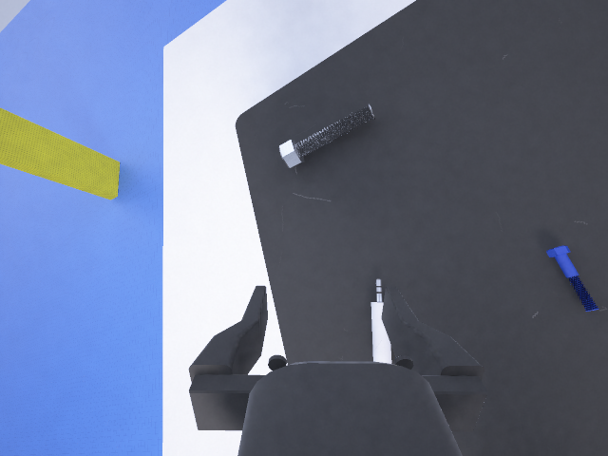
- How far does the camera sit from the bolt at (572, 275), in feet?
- 0.4 feet
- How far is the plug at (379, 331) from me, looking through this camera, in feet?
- 0.5 feet
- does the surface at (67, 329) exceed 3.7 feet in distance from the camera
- Yes
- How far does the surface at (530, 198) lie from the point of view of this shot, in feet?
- 0.5 feet
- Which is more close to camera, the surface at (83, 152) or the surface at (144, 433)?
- The surface at (144, 433)
